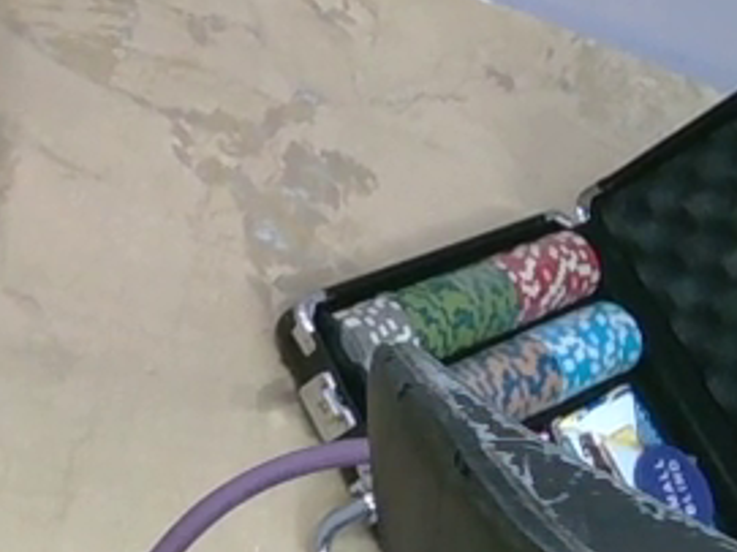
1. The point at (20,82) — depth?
56.6 cm
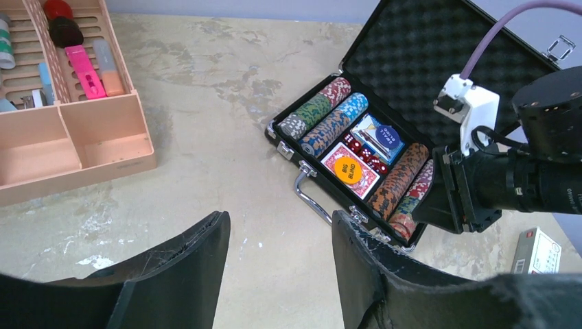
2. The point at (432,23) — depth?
45.4 cm
